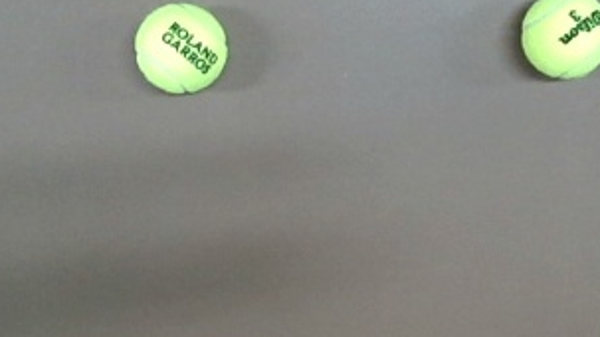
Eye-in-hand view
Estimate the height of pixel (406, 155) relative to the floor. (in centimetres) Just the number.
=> 0.0
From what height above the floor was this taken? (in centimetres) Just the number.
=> 62.5
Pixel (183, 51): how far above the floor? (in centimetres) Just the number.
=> 6.0
